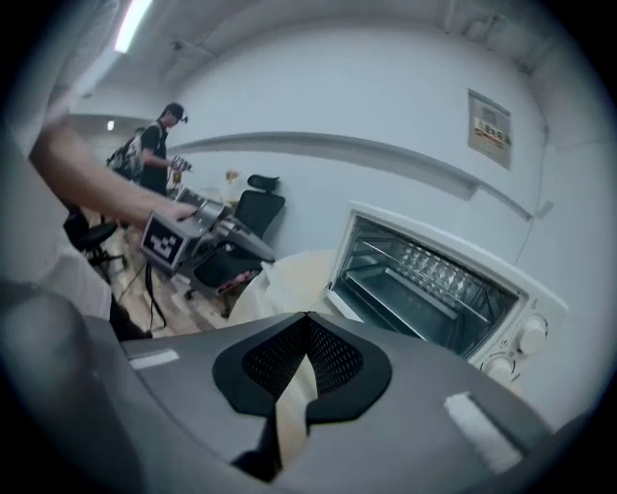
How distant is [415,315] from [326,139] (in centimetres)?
126.5

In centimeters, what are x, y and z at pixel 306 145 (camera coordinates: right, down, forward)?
(-3.0, -85.5, 114.1)

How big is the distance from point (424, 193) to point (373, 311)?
1.041 m

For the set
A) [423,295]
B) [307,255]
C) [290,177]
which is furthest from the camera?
[290,177]

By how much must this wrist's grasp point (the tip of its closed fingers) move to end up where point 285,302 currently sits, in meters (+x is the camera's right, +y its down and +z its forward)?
(-0.053, 0.098, 0.243)

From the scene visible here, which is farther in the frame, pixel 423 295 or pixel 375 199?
pixel 375 199

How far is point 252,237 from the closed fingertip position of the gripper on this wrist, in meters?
0.152

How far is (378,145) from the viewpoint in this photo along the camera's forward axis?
86.5cm

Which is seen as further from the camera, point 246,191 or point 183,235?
point 246,191

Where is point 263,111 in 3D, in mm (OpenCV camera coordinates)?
(-433, -1240, 1067)

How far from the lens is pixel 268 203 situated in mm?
1287

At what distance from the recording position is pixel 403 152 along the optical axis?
829mm

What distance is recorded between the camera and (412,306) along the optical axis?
0.307 m

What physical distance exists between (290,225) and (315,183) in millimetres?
452

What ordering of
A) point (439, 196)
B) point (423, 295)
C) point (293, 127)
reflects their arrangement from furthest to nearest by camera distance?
point (293, 127)
point (439, 196)
point (423, 295)

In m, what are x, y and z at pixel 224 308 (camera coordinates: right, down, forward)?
(-0.695, 0.535, 1.030)

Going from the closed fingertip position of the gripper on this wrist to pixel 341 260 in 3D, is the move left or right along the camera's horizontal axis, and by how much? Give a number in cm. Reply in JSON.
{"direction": "right", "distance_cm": 8.5}

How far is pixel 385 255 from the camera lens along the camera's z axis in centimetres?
43.9

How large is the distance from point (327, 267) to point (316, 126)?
1051mm

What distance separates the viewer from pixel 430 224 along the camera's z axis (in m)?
0.913

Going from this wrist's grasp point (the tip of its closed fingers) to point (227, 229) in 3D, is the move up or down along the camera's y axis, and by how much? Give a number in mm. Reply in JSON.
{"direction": "up", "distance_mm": 73}

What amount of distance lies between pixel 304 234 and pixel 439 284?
3.696ft

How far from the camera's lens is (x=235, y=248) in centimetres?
21.0

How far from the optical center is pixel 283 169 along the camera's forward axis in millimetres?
1277

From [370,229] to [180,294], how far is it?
5.128ft

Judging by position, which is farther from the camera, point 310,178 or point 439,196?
point 310,178

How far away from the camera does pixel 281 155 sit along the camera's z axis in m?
1.248
